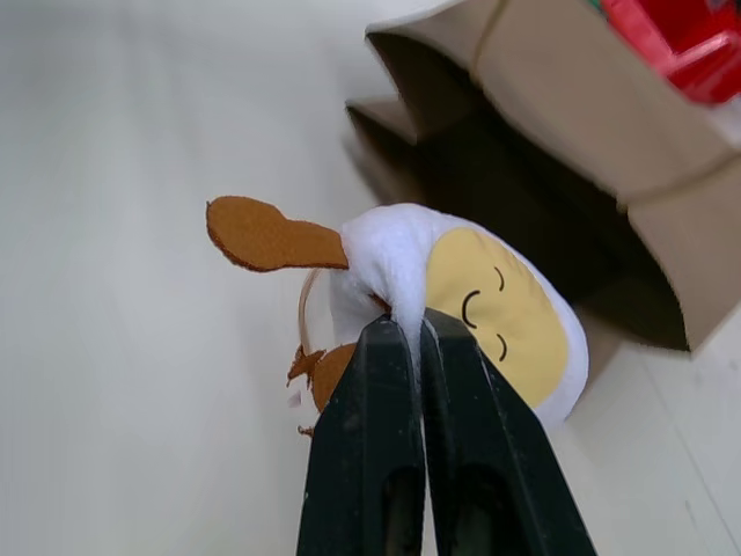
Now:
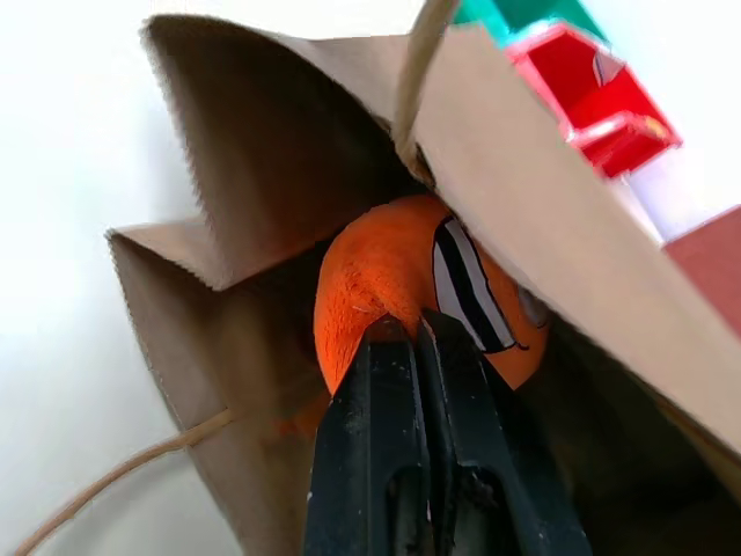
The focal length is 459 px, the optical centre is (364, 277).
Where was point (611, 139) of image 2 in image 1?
[711, 60]
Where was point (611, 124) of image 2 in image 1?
[711, 44]
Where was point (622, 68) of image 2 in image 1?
out of view
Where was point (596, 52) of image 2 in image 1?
out of view
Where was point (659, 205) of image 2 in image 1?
out of view
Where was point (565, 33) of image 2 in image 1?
out of view
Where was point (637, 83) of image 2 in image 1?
out of view
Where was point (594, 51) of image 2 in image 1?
out of view
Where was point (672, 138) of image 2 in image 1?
out of view
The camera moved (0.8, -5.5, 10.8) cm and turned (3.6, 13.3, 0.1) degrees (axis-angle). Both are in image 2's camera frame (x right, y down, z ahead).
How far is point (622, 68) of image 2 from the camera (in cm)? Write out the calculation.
Match in image 1: out of view, so can't triangulate
Estimated depth ≈ 44.0 cm
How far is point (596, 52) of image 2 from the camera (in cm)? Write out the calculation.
Match in image 1: out of view, so can't triangulate
Estimated depth ≈ 41.3 cm
